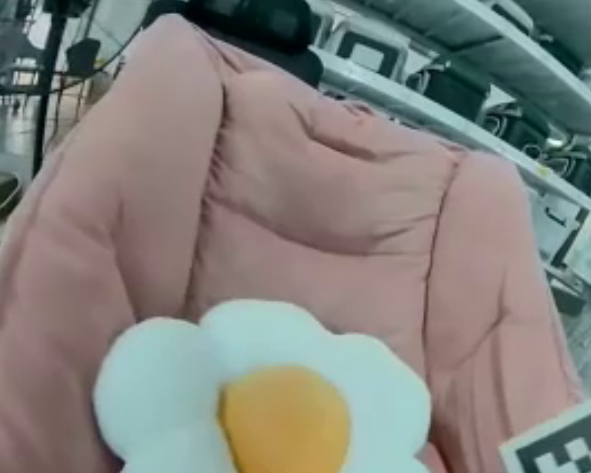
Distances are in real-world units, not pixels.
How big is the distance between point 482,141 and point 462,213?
3.014 feet

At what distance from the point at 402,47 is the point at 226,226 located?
123.3 cm

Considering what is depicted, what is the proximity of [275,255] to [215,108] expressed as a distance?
211 millimetres

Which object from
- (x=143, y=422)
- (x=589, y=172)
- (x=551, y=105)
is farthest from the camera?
(x=551, y=105)

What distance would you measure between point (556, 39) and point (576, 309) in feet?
4.48

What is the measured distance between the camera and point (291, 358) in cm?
32.0

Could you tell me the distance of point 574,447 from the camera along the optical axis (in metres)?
0.09

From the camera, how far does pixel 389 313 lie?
477 mm

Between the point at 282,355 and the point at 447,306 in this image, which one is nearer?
the point at 282,355

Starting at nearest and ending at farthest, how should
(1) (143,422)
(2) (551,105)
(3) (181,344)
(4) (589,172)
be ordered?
(1) (143,422)
(3) (181,344)
(4) (589,172)
(2) (551,105)

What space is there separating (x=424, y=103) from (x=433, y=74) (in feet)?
0.73

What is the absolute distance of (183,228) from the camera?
1.385 feet

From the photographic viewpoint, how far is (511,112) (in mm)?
1338

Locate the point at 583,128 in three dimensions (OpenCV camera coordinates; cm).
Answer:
(156.3, -74.0, 149.4)

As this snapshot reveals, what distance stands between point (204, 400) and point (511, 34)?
1.52m

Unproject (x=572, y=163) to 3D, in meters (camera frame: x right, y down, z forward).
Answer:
(1.304, -0.443, 1.316)

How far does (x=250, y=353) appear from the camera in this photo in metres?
0.33

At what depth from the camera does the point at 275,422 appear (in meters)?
0.26

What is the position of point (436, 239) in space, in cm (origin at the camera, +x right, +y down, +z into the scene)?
(22.7, -0.1, 52.7)

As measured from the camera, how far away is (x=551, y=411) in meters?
0.28

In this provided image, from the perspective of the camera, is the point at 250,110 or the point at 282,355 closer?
the point at 282,355

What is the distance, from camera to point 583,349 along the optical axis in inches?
62.39
